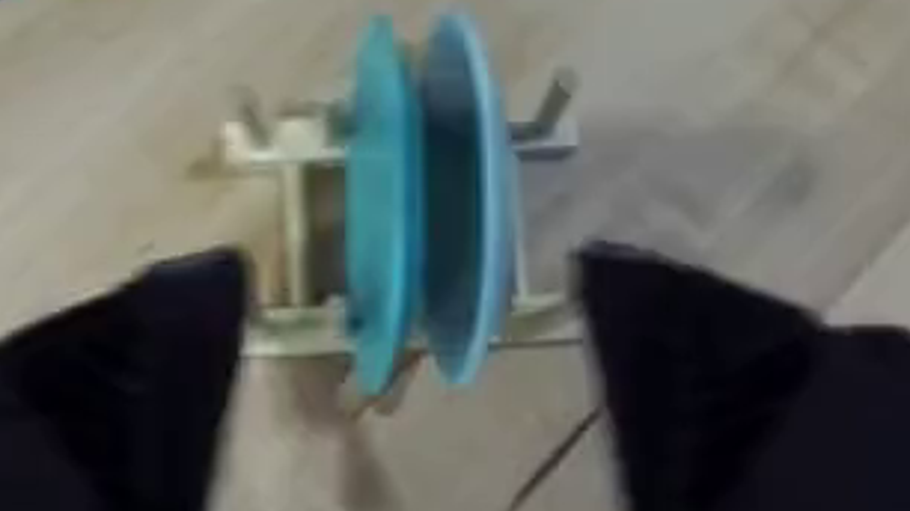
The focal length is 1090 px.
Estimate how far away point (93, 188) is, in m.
0.399
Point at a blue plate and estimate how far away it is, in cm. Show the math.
Position in the image: (382, 141)
Endpoints: (385, 19), (385, 387)
Size in the image = 387 - 19 = 368 px
Physical size ≈ 10.6 cm
Distance = focal length × physical size / size in the image = 1090 × 10.6 / 368 = 31.4 cm
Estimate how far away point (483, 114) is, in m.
0.284
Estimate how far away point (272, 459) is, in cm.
37.9
